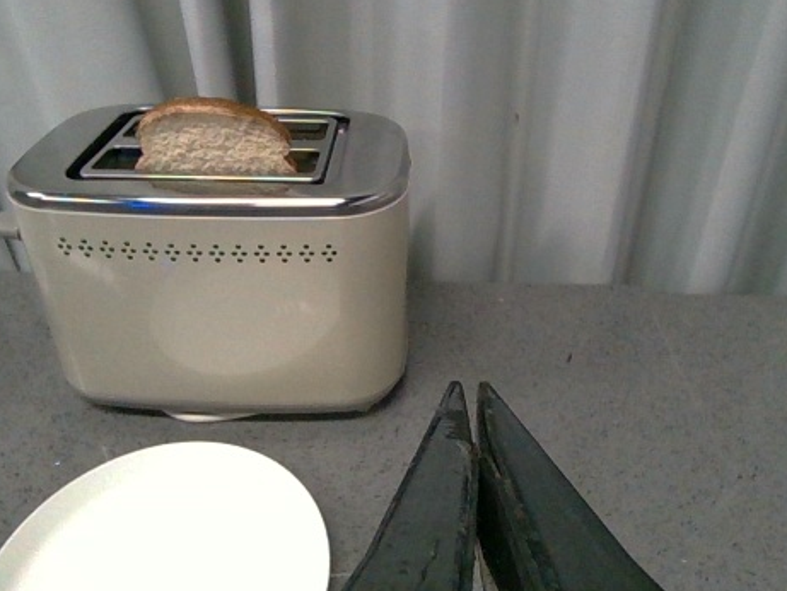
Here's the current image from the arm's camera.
* **the bread located at <212, 139> longest visible dimension:** 3.7 inches.
* **the bread located at <212, 139> aperture needed:** 1.8 inches.
* **d(the toaster located at <215, 292>, the bread located at <212, 139>):** 3.7 inches.
